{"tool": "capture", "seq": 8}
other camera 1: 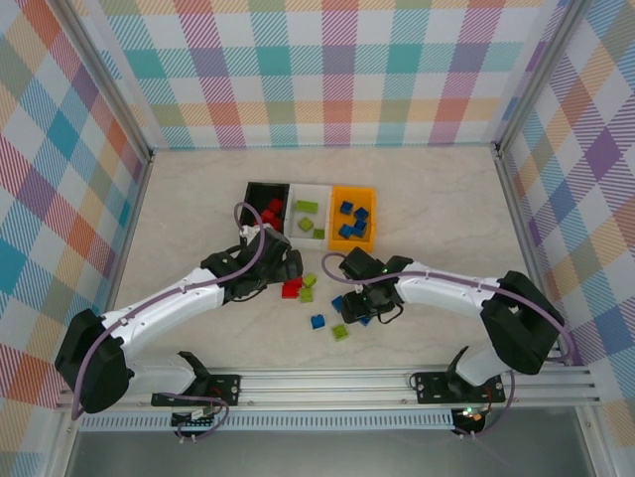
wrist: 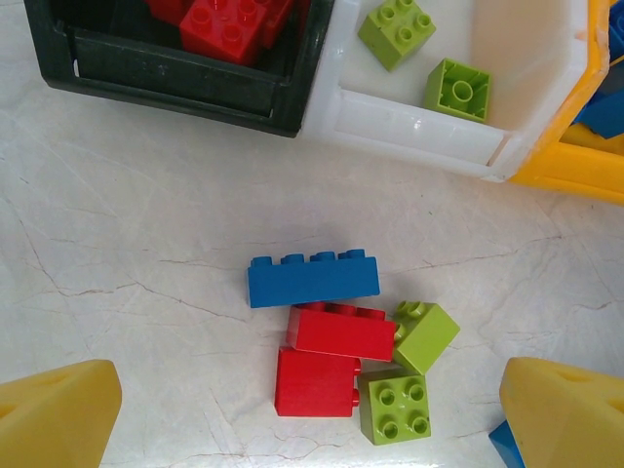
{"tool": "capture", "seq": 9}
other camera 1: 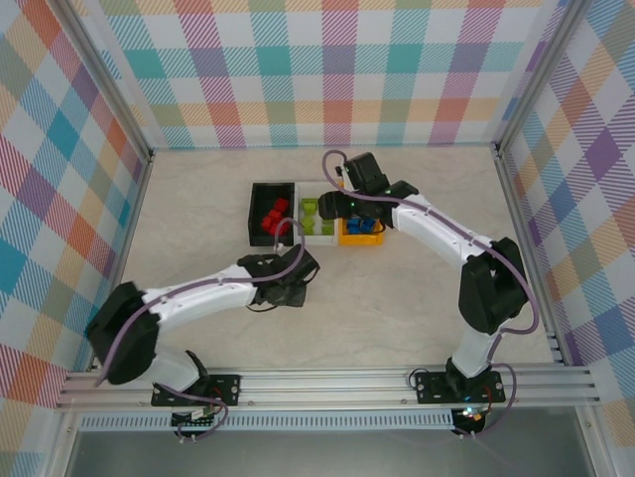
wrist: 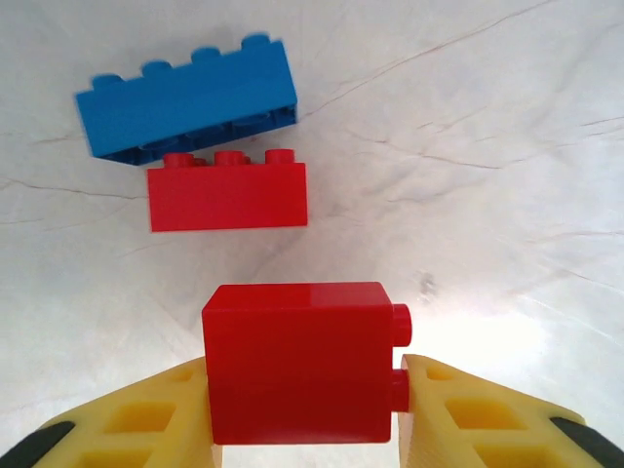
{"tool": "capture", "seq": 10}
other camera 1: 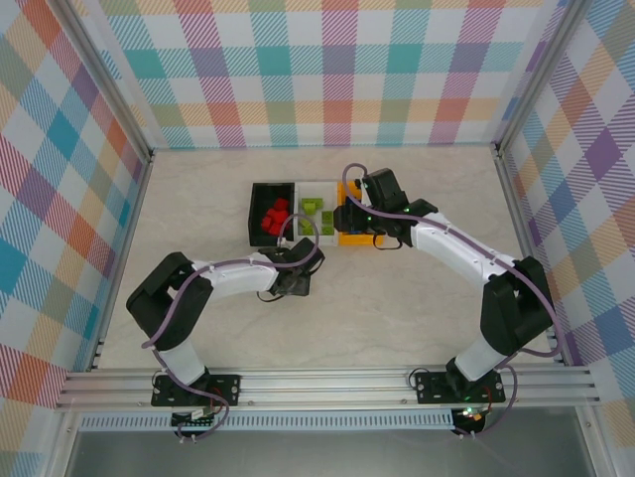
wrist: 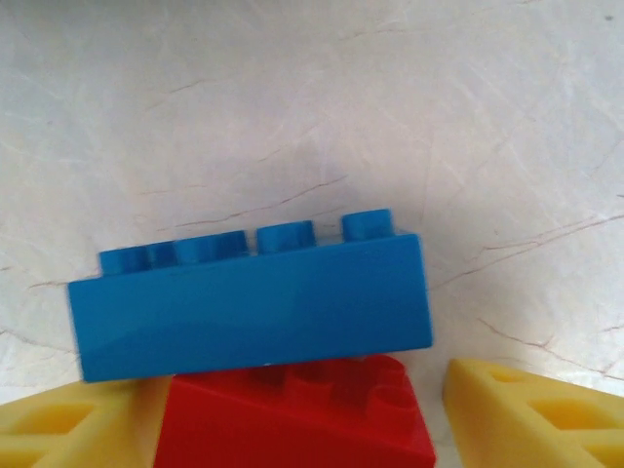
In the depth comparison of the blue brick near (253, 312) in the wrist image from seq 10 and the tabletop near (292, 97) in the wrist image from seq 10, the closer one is the blue brick.
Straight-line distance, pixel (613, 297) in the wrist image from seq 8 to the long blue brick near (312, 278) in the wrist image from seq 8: 8.5 inches.
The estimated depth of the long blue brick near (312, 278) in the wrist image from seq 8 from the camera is 7.2 inches.
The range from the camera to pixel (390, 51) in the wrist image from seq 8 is 9.0 inches.
